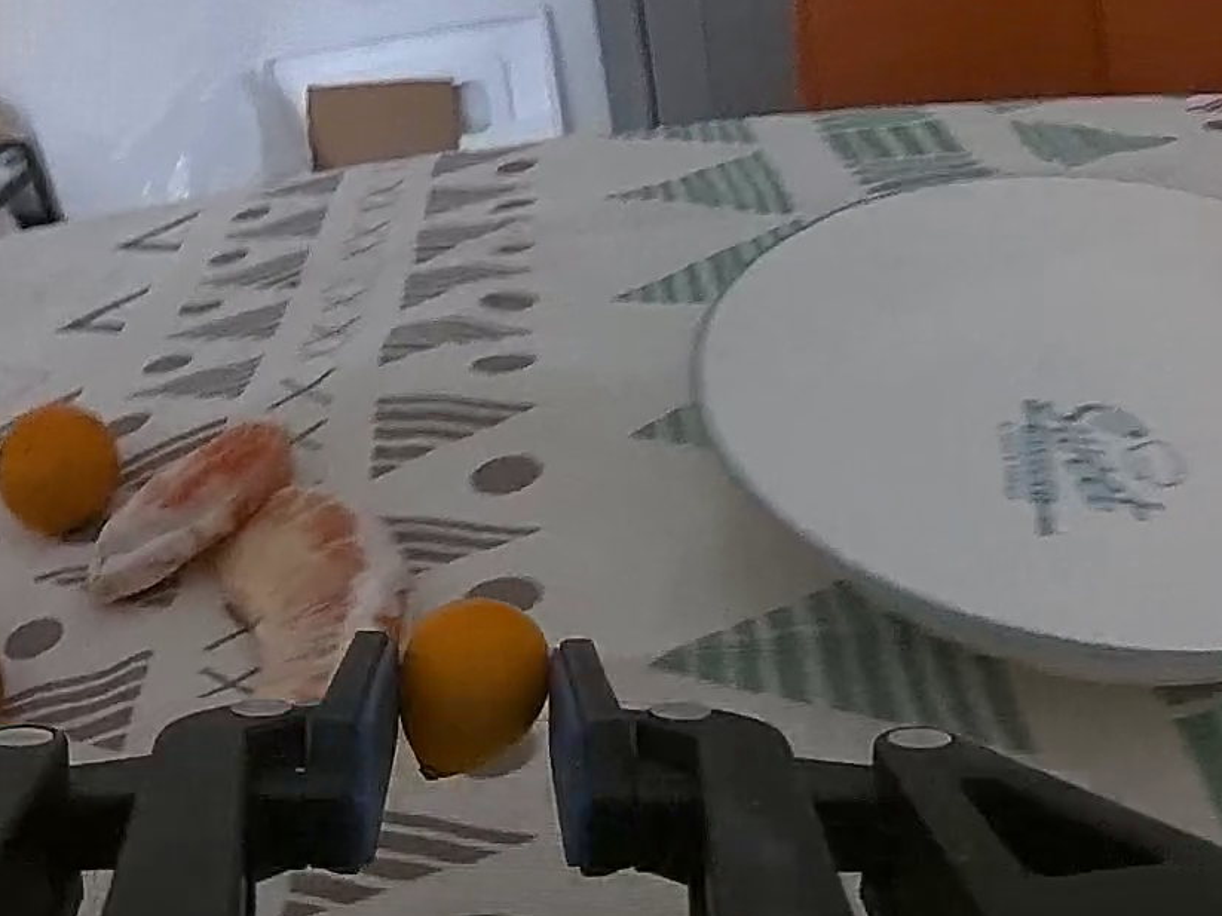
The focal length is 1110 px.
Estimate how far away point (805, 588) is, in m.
0.241
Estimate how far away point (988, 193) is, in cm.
31.4
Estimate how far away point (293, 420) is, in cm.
33.6
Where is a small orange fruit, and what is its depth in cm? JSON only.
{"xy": [474, 686], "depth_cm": 12.2}
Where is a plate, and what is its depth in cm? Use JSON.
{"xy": [1105, 441], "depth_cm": 25.6}
